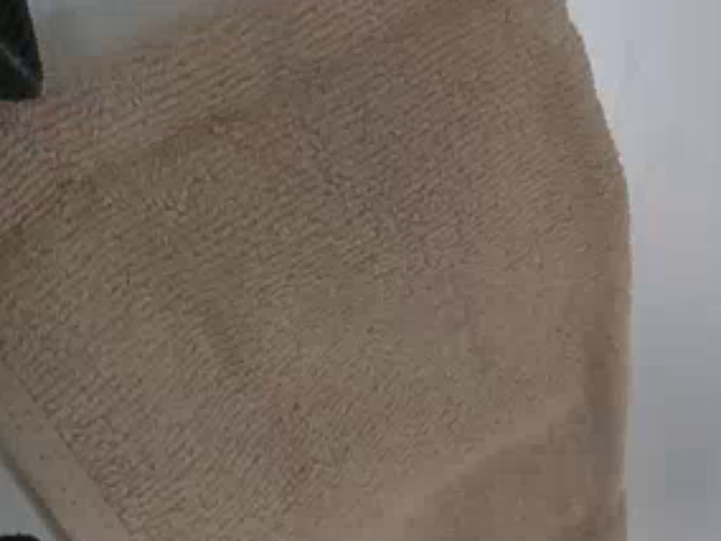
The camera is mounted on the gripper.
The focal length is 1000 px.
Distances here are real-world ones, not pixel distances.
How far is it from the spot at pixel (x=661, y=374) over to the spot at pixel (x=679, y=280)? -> It comes to 1.7 inches.
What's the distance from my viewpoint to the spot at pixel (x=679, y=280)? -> 14.9 inches from the camera.
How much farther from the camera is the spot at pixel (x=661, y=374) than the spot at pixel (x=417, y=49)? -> The spot at pixel (x=661, y=374) sits 6.7 inches further back.
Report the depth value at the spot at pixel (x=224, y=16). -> It's about 8.2 inches away.
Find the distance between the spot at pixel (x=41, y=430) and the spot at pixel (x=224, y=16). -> approx 3.8 inches
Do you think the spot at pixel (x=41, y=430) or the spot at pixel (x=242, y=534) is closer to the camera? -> It's the spot at pixel (x=41, y=430).
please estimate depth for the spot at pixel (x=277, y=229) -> 8.9 inches from the camera.
